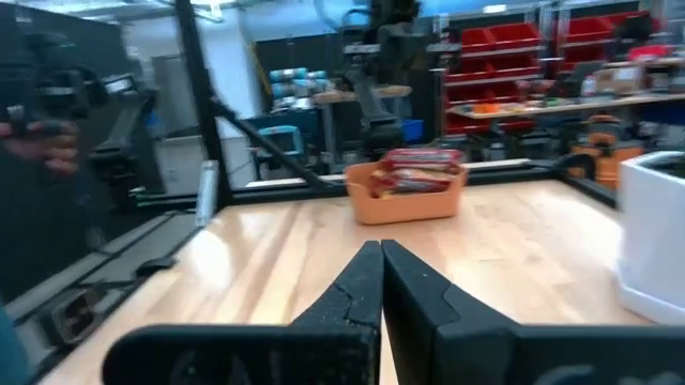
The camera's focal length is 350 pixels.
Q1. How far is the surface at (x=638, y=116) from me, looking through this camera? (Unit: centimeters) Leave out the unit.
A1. 309.4

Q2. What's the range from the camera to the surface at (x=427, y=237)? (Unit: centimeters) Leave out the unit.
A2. 53.6

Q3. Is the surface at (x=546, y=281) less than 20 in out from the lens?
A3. Yes

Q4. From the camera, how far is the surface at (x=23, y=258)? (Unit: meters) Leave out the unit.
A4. 2.182

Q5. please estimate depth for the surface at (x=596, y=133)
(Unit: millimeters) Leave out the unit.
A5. 2647

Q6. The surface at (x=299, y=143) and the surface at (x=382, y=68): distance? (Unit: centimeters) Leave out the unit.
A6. 234.0

